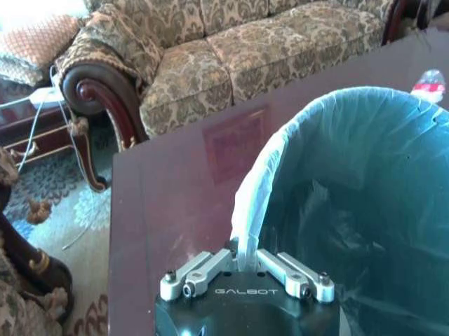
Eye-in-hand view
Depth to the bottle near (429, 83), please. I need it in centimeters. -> Approximately 77.1 centimeters.
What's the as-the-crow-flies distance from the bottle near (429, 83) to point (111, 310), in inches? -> Straight line: 42.6 inches.
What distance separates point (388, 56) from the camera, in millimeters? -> Point (388, 56) sits about 1059 millimeters away.
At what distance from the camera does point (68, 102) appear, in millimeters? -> It's 1122 millimeters away.
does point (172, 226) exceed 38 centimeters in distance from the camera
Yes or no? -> Yes
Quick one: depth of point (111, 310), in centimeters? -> It's roughly 50.9 centimeters from the lens.
